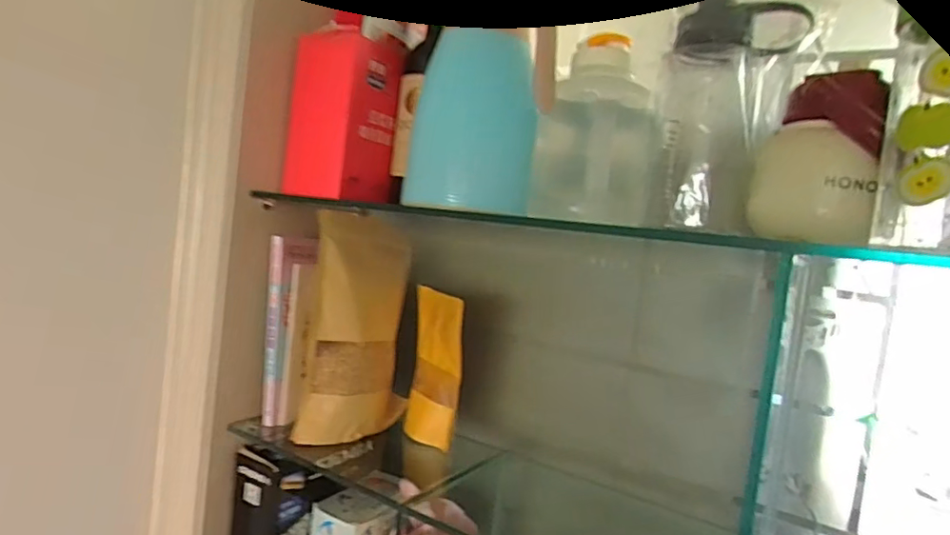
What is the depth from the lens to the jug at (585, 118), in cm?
59.9
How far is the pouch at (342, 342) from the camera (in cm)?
70.7
